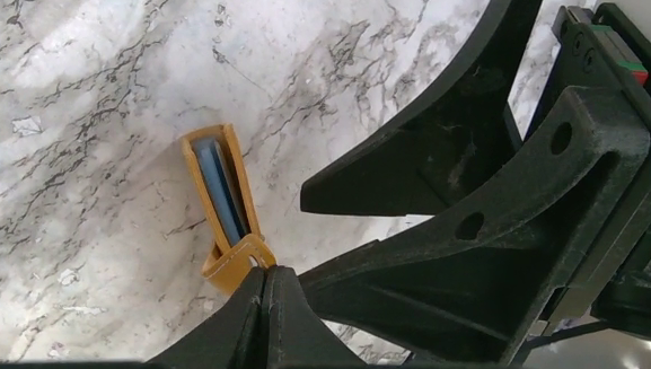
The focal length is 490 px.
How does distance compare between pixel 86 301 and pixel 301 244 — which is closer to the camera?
pixel 86 301

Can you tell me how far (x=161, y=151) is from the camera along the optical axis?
9.38 inches

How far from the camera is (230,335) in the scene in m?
0.088

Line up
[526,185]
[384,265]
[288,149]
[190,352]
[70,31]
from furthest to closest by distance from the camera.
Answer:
1. [288,149]
2. [70,31]
3. [384,265]
4. [526,185]
5. [190,352]

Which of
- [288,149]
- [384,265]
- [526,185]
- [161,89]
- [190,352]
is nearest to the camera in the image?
[190,352]

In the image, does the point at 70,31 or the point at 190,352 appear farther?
the point at 70,31

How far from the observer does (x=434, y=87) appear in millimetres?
199

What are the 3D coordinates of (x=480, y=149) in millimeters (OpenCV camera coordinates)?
(62, -14, 203)

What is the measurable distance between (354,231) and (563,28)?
182mm

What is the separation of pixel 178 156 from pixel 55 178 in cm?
5.8

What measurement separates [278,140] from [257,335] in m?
0.195

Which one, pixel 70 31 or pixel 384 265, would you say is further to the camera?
pixel 70 31

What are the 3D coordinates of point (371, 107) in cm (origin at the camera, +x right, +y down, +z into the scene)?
(3.0, -4.9, 32.5)

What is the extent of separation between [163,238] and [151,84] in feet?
0.249

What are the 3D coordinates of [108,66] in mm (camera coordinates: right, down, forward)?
(-100, -54, 222)

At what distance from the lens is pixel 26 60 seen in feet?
0.657

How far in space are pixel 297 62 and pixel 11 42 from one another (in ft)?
0.476

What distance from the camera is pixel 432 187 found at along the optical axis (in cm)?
21.6

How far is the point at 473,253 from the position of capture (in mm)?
151

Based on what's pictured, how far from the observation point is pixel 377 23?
0.325 m

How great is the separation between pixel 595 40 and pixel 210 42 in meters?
0.177

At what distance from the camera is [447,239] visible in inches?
5.61

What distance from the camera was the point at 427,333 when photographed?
0.572 ft
